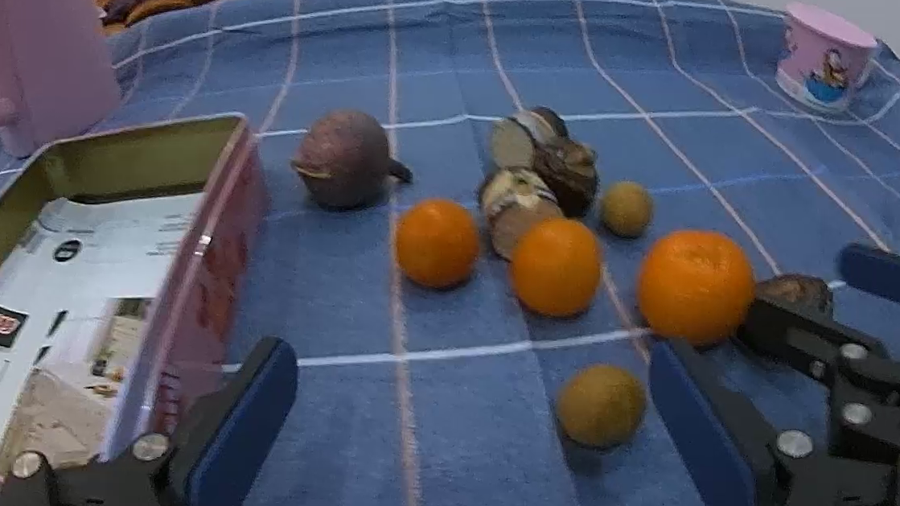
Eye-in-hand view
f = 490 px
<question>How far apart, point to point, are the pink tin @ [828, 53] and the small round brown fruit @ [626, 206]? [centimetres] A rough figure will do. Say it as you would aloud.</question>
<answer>Thirty-two centimetres</answer>
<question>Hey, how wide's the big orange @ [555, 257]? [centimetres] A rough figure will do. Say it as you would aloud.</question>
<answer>Three centimetres</answer>
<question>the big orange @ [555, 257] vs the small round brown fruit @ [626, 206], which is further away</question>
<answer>The small round brown fruit</answer>
